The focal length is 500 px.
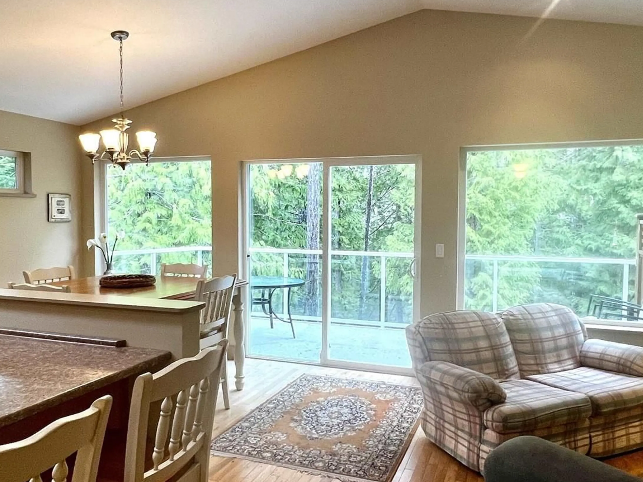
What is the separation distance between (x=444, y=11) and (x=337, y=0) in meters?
0.97

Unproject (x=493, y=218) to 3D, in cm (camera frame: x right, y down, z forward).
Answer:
(144, -19, 417)

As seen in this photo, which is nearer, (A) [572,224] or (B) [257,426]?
(B) [257,426]

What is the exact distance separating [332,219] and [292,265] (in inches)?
23.9

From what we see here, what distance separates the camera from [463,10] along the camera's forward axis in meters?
4.01

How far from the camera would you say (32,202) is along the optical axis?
477 cm

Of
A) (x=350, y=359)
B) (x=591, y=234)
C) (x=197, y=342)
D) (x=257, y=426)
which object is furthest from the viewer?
(x=350, y=359)

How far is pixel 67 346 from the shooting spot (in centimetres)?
177

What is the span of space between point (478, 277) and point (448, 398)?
1650 mm

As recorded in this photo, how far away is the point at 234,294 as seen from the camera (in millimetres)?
4011

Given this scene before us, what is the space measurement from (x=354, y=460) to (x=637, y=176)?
117 inches

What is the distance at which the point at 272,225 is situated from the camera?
4784 mm

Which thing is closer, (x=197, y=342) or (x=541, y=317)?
(x=197, y=342)

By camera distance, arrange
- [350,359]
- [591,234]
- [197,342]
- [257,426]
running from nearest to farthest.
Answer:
1. [197,342]
2. [257,426]
3. [591,234]
4. [350,359]

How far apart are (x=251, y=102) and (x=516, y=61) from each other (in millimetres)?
2335

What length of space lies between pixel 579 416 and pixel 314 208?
2753 mm

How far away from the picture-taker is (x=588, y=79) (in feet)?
12.3

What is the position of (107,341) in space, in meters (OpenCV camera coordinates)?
(-0.78, 0.37, 1.81)

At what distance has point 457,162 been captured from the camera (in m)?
4.13

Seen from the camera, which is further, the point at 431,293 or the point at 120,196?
the point at 120,196

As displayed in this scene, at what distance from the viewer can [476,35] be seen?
403 cm

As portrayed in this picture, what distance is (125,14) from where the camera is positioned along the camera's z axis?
3286mm

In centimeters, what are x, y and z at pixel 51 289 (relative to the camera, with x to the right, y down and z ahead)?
(-168, 30, 309)
